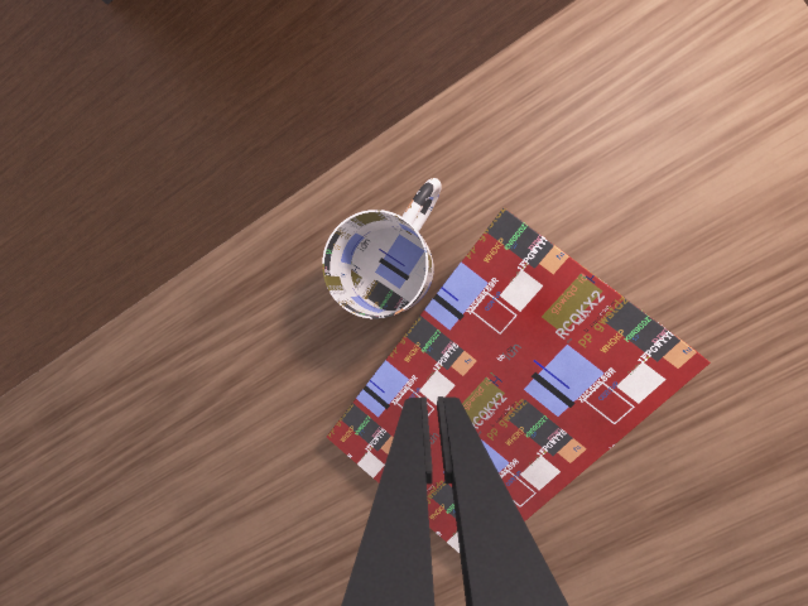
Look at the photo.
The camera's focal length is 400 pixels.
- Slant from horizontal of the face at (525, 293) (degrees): 13
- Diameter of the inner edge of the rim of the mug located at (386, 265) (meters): 0.08
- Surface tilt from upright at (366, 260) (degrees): 90
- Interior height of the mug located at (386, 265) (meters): 0.06
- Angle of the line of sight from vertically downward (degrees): 9
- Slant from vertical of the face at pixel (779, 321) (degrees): 90
